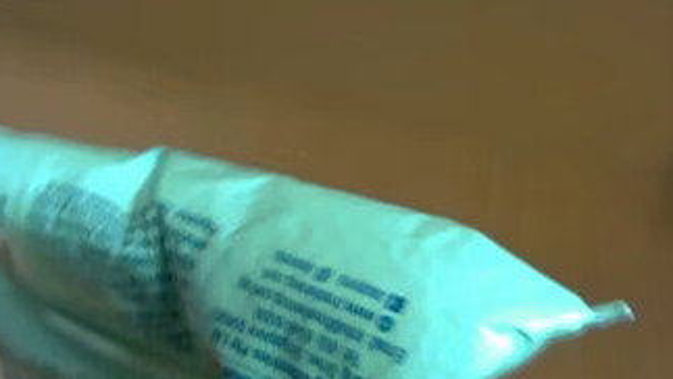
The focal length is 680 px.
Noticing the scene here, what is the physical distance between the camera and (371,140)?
1.820 feet

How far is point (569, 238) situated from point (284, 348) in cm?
58.7

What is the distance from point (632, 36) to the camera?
0.478 m

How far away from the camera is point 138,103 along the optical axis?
0.465 m

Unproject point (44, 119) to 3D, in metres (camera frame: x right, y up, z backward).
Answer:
(-0.188, 0.045, -0.427)

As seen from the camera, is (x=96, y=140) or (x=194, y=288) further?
(x=96, y=140)

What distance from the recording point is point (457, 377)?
0.072m

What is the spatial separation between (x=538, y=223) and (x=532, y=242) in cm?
2.2

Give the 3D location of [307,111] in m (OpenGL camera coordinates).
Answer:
(-0.023, 0.061, -0.532)

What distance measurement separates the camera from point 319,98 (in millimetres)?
521

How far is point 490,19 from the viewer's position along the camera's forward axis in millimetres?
450

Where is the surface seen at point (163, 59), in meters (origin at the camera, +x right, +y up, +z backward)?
(-0.119, 0.090, -0.461)

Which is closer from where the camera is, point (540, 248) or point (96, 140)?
point (96, 140)

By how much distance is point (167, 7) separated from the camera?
0.414 metres

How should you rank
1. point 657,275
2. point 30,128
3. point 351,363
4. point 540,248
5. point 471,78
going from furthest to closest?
1. point 657,275
2. point 540,248
3. point 471,78
4. point 30,128
5. point 351,363

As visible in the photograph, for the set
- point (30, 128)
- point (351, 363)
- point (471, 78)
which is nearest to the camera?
point (351, 363)

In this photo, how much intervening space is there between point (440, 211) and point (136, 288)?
0.479m

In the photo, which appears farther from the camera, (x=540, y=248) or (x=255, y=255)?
(x=540, y=248)

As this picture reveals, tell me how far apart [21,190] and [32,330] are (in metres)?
0.025

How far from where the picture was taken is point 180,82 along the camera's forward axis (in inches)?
18.88

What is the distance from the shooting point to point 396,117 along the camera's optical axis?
21.77 inches

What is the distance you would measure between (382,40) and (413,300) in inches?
15.91

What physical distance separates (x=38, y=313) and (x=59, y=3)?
348 mm
